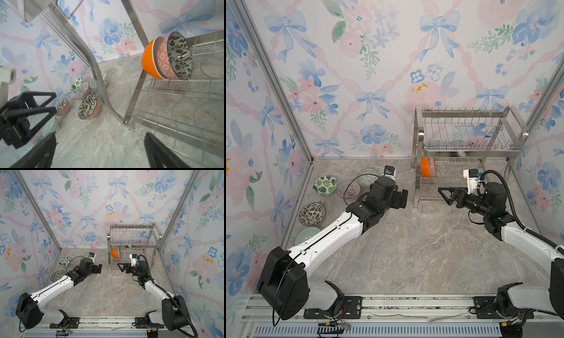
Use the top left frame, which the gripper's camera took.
Up or down in image to aim the jaws at the pink-patterned bowl seen at (162,64)	Up
forward reach from the fingertips to the pink-patterned bowl seen at (162,64)	158 mm
the pink-patterned bowl seen at (162,64) horizontal side vs hand	Right
